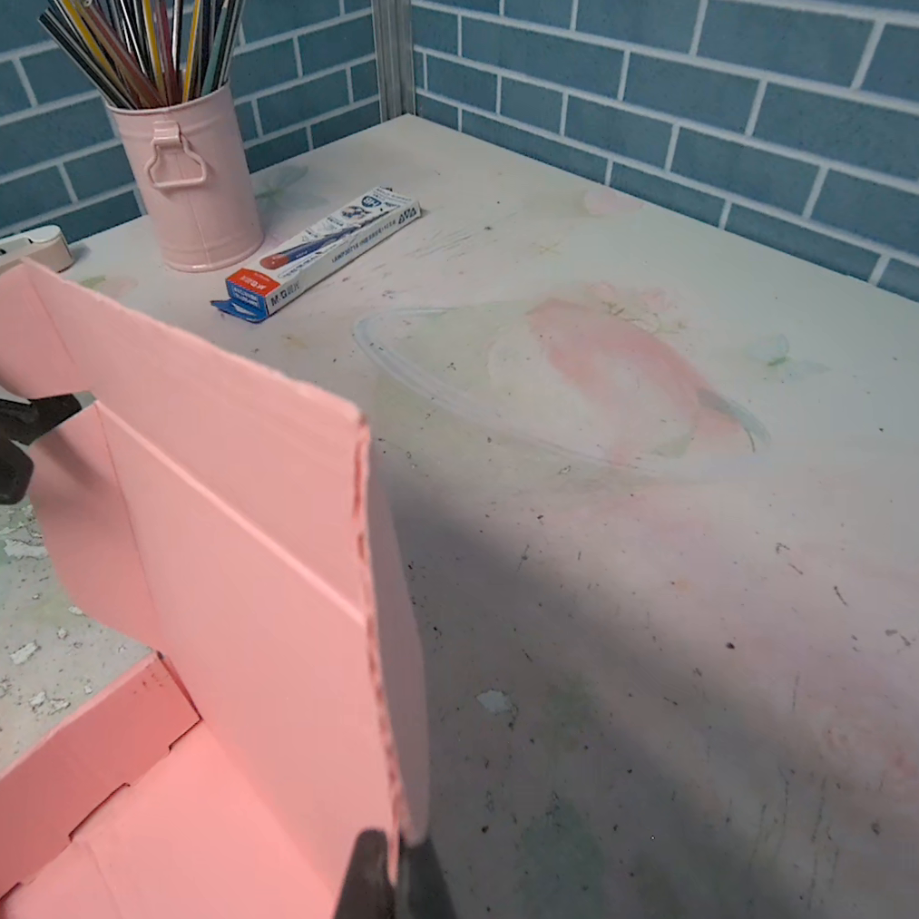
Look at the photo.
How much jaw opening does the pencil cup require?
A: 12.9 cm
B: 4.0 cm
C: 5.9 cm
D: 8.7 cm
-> D: 8.7 cm
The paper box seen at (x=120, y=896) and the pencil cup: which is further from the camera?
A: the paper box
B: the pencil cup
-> B: the pencil cup
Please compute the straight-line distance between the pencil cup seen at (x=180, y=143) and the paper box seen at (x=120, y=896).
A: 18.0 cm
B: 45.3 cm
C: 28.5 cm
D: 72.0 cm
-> B: 45.3 cm
